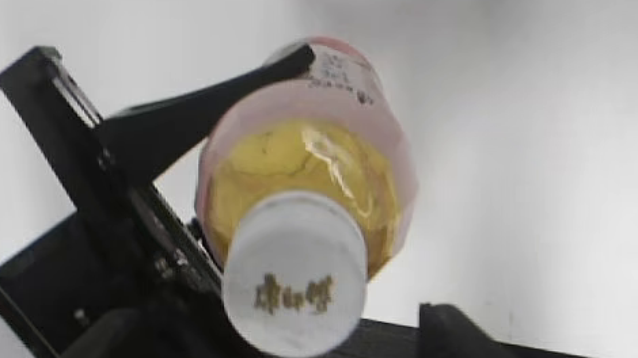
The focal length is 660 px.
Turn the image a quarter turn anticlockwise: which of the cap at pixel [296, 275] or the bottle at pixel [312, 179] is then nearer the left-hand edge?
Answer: The bottle
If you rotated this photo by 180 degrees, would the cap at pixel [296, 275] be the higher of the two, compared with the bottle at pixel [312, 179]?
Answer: Yes
